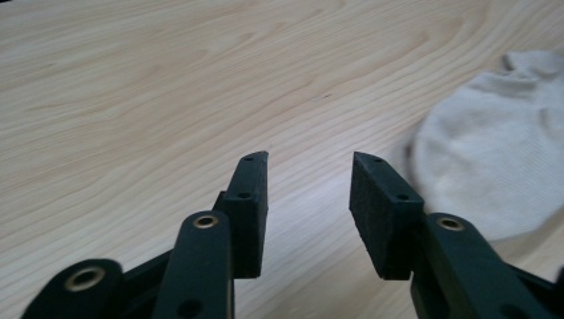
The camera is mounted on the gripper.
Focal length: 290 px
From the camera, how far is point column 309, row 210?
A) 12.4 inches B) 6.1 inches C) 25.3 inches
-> B
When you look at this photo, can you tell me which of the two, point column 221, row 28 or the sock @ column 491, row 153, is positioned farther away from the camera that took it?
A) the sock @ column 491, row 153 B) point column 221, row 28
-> B
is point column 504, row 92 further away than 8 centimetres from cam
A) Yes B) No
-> A
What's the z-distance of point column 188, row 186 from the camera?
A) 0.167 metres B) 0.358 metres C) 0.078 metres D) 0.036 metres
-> A
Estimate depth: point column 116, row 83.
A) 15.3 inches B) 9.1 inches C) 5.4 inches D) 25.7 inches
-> B
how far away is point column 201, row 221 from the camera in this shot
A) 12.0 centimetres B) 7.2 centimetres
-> B
